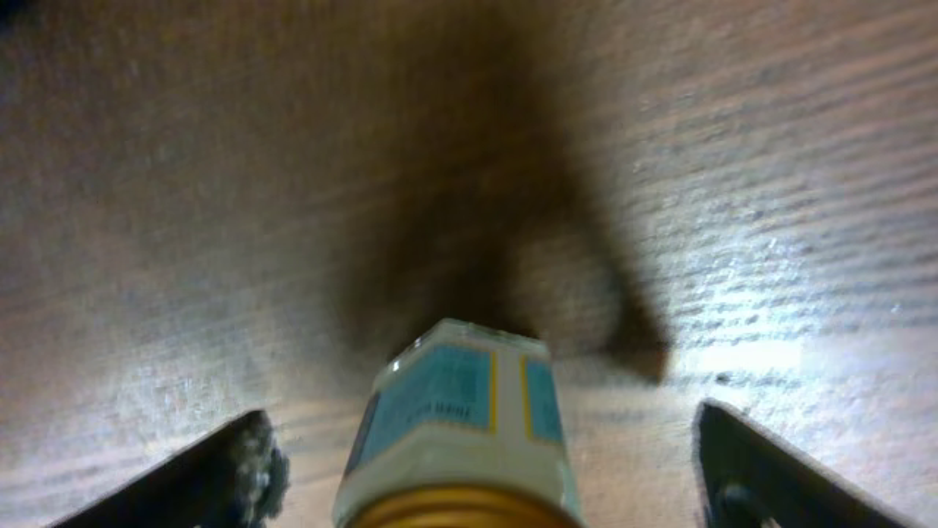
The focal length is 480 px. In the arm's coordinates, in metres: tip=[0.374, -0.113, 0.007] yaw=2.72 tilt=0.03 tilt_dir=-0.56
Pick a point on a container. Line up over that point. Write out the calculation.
Container: pixel (458, 459)
Where the gripper would land: (466, 385)
Offset right in the image ~ 0.000 m
Offset up in the image ~ 0.020 m (as if seen from straight overhead; perspective puts the point's pixel below the landing spot)
Image right, in the arm's axes = (cos(yaw), sin(yaw)) = (cos(2.72), sin(2.72)) = (-0.912, 0.409)
Image up, in the arm's axes = (-sin(yaw), cos(yaw)) = (-0.409, -0.912)
Move = offset right * image right + offset up * image up = 0.000 * (-0.912, 0.409) + 0.020 * (-0.409, -0.912) = (-0.008, -0.018) m
Goal = tip + move = (0.374, -0.113) + (-0.008, -0.018) = (0.366, -0.131) m
Distance to move = sqrt((-0.008)**2 + (-0.018)**2) = 0.01970 m
Lined up before moving (within 0.02 m)? 0.01970 < 0.02, so yes
